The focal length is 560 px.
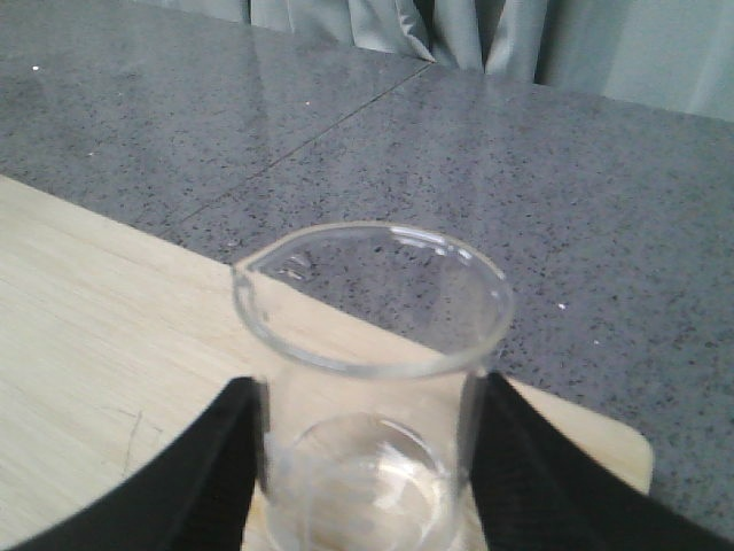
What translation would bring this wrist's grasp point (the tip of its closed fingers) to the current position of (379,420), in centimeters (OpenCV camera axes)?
(0.1, 0.7, 2.1)

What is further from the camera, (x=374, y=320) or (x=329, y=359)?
(x=374, y=320)

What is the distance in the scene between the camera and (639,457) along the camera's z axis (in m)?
0.153

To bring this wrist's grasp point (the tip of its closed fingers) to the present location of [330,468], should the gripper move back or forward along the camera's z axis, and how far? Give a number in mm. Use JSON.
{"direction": "forward", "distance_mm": 18}

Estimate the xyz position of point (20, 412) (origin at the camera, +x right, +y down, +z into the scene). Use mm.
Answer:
(-99, 42, 160)

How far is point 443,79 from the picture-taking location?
447mm

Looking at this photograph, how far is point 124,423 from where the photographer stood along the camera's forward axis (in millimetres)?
158

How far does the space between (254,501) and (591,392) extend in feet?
0.437

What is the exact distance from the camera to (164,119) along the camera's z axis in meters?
0.369

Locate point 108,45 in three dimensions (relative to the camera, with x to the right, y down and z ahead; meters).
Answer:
(-0.228, -0.189, 0.492)

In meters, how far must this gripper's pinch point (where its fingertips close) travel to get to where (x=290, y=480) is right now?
0.031

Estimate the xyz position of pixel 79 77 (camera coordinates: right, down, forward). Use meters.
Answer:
(-0.219, -0.139, 0.425)

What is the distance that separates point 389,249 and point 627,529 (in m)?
0.199

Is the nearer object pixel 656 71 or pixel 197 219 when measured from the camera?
pixel 197 219

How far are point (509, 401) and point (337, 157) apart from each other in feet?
0.833

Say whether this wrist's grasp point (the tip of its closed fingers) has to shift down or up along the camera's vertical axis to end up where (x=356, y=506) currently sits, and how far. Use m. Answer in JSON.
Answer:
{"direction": "down", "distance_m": 0.026}

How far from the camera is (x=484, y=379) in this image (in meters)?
0.109

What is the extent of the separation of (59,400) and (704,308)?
0.782 ft

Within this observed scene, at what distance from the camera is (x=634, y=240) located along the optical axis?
0.272 metres

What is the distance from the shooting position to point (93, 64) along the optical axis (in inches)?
17.71

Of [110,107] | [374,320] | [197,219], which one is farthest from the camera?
[110,107]

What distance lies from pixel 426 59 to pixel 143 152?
258 millimetres

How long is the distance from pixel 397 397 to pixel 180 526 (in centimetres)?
7.5

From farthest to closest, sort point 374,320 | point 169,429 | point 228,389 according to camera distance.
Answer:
1. point 374,320
2. point 169,429
3. point 228,389

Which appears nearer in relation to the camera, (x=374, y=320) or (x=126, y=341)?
(x=126, y=341)

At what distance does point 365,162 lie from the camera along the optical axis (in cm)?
33.0

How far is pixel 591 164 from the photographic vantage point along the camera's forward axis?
33.5 cm
